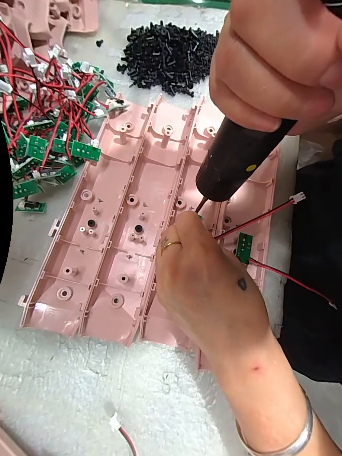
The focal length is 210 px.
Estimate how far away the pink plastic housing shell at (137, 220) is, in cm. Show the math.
Opposite edges: (180, 108), (104, 340)
Physical span ≈ 26.6 cm
Span in the image = √((180 - 104)² + (340 - 108)²) = 244 px
Distance = focal length × physical span / span in the image = 210 × 26.6 / 244 = 22.9 cm
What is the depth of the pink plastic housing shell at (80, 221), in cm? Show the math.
Opposite edges: (130, 103), (50, 331)
Physical span ≈ 26.8 cm
Span in the image = √((130 - 50)² + (331 - 103)²) = 242 px
Distance = focal length × physical span / span in the image = 210 × 26.8 / 242 = 23.3 cm
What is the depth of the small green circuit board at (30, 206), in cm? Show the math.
Opposite edges: (17, 204), (45, 208)
Physical span ≈ 3.2 cm
Span in the image = √((45 - 17)² + (208 - 204)²) = 28 px
Distance = focal length × physical span / span in the image = 210 × 3.2 / 28 = 24.0 cm
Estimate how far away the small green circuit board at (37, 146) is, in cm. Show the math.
Opposite edges: (39, 137), (34, 158)
Physical span ≈ 2.2 cm
Span in the image = √((39 - 34)² + (158 - 137)²) = 22 px
Distance = focal length × physical span / span in the image = 210 × 2.2 / 22 = 21.0 cm
